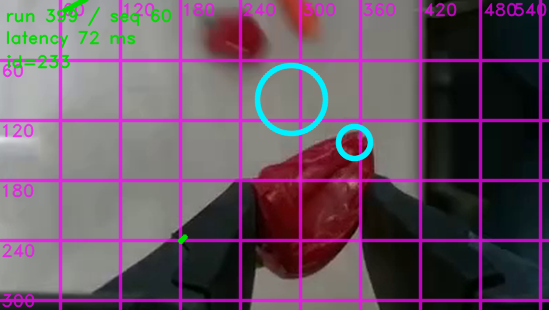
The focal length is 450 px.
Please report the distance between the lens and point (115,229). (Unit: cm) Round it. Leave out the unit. 23
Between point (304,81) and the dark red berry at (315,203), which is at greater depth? point (304,81)
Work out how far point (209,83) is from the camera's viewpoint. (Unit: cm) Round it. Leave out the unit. 25
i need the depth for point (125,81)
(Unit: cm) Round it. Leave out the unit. 23
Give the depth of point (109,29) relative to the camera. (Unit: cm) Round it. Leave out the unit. 22
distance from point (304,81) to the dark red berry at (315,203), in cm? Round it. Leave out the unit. 18
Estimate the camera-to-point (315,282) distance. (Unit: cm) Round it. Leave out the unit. 28
